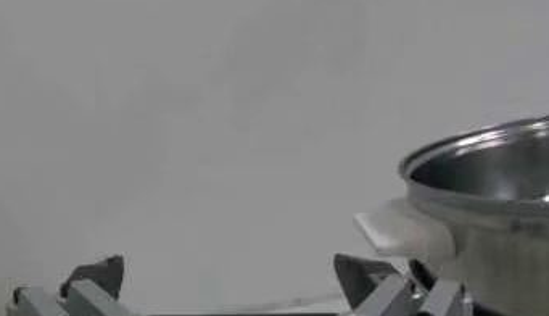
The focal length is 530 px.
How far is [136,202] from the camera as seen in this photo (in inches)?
26.65

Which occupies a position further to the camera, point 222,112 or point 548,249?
point 222,112

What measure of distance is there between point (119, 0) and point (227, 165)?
24.8 cm

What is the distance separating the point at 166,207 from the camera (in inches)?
26.87

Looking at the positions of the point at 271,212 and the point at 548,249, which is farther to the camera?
the point at 271,212

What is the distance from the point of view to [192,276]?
0.701m

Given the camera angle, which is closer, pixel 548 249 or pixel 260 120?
pixel 548 249

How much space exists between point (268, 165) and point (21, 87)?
0.331 meters

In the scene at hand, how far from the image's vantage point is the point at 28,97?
0.641m

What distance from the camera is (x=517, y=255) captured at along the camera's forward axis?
0.285 m

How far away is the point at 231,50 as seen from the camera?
0.663m

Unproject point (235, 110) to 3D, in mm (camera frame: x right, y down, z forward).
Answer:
(-51, -60, 674)

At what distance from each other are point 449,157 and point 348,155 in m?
0.244

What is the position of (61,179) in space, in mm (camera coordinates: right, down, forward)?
(-277, 29, 661)

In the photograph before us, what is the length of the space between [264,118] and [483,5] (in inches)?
11.89

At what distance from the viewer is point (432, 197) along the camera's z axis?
329 mm

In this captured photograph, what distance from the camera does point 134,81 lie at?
65.5 centimetres

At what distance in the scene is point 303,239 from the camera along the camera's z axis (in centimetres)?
71.0

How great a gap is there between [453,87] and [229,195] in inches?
12.29

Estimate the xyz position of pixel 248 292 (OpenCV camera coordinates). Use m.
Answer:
(-0.037, 0.178, 0.713)

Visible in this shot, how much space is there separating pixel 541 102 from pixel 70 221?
2.027ft
